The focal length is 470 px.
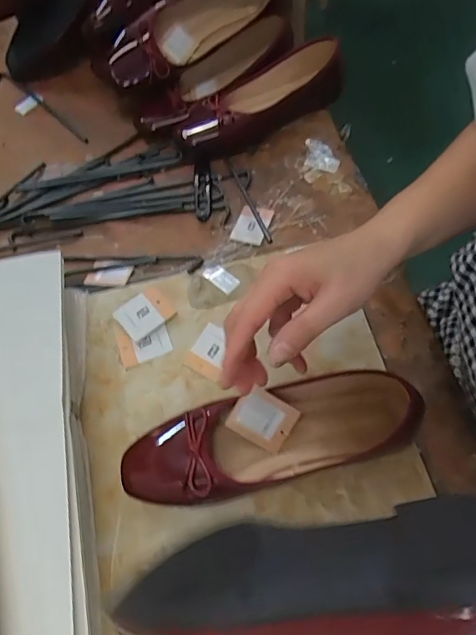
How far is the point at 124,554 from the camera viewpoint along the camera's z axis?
0.39m

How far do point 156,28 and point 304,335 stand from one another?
49.0 centimetres

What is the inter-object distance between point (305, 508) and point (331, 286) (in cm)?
20.5

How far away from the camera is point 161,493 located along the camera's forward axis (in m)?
0.38

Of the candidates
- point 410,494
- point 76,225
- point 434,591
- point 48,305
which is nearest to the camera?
point 434,591

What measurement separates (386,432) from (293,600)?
8.55 inches

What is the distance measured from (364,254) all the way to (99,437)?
28.2cm

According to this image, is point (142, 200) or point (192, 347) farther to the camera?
point (142, 200)

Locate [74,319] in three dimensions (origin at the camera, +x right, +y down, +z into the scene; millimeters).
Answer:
(-170, 2, 490)

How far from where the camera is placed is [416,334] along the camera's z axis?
0.47m

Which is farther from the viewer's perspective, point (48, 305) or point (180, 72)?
point (180, 72)

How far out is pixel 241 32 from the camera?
619 millimetres

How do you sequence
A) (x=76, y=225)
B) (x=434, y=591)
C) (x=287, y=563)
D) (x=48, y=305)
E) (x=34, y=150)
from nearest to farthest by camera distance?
(x=434, y=591) < (x=287, y=563) < (x=48, y=305) < (x=76, y=225) < (x=34, y=150)

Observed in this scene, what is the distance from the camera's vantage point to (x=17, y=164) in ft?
2.12

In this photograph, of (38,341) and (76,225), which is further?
(76,225)

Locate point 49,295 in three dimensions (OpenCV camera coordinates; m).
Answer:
(-0.174, -0.021, 0.436)

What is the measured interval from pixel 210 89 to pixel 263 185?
208 mm

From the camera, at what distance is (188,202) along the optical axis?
0.56 m

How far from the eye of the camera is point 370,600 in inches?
7.88

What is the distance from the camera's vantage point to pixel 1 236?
57.2cm

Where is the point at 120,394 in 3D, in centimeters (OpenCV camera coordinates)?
(-11.2, 7.4, 44.9)

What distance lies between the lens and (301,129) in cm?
62.0

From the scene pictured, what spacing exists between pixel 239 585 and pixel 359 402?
0.23m
